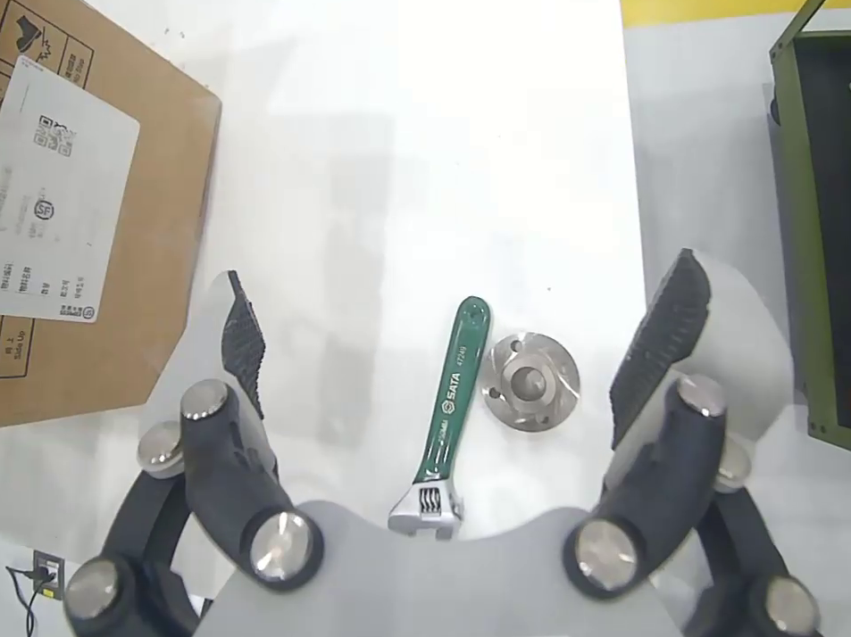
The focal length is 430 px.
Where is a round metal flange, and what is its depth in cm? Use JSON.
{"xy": [527, 380], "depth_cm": 24.3}
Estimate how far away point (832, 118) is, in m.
0.669
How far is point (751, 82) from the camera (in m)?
0.835
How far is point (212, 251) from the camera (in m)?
0.324
